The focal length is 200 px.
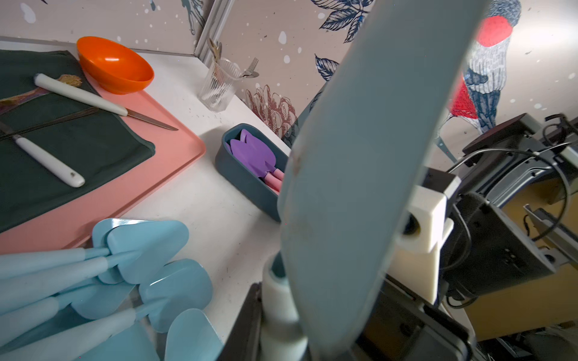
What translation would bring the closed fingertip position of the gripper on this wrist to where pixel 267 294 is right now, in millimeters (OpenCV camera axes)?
(-6, -11, -23)

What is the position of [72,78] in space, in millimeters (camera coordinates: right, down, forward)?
(-368, -158, 349)

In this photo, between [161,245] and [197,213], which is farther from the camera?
[197,213]

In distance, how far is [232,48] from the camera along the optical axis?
750mm

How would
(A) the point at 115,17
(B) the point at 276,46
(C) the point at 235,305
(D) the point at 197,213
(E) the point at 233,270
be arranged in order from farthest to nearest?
(B) the point at 276,46 > (A) the point at 115,17 > (D) the point at 197,213 > (E) the point at 233,270 > (C) the point at 235,305

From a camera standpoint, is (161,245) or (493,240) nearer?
(493,240)

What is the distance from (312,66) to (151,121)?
1.715ft

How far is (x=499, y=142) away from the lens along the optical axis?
31.8 cm

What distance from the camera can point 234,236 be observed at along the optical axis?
37.6cm

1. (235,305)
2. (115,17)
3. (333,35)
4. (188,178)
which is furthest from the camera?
(333,35)

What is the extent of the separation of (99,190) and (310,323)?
1.126 feet

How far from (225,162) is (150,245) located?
0.652 feet

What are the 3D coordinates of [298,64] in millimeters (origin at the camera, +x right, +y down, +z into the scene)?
(44, -361, 704)

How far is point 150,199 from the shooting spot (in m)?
0.320

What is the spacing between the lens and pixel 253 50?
73.1cm

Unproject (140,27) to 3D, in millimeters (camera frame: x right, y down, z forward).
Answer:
(-395, -379, 551)

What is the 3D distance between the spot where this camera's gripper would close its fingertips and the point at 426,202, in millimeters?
85

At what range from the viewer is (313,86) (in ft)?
2.348

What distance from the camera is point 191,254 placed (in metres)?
0.310

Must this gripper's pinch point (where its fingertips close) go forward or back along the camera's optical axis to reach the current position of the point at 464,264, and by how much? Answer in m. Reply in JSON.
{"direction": "forward", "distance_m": 0.078}

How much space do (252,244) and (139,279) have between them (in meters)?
0.184

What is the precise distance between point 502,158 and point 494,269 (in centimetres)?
20.5

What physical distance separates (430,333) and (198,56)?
3.050ft

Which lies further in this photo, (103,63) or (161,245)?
(103,63)

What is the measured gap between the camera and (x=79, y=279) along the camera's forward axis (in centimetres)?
20.1

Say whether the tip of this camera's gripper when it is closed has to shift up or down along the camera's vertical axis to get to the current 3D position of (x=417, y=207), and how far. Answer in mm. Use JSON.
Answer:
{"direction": "up", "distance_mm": 35}

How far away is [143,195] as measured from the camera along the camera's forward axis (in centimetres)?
31.5
